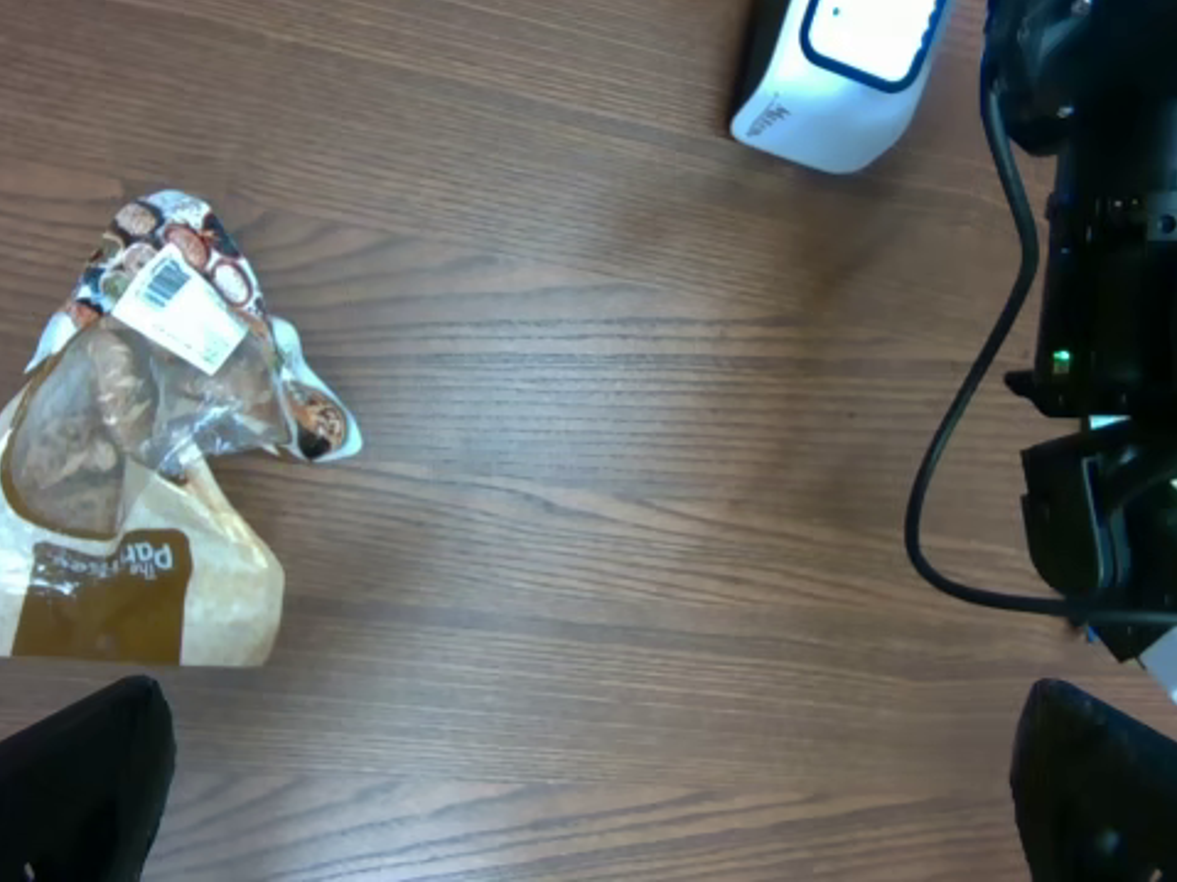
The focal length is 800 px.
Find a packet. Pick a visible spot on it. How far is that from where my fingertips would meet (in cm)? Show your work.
Where the fingertips would meet: pixel (573, 725), depth: about 9.5 cm
Packet: pixel (89, 554), depth: about 34.5 cm
Ahead = object depth - fingertip depth = 34.5 - 9.5 = 25.0 cm
Right of the fingertips: about -21.3 cm
Down from the fingertips: about 1.4 cm
Total distance = sqrt(ahead^2 + right^2 + down^2) = sqrt(25.0^2 + (-21.3)^2 + 1.4^2) = 32.9 cm
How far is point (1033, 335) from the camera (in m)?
0.53
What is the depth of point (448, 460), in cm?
42.6
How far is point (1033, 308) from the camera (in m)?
0.53
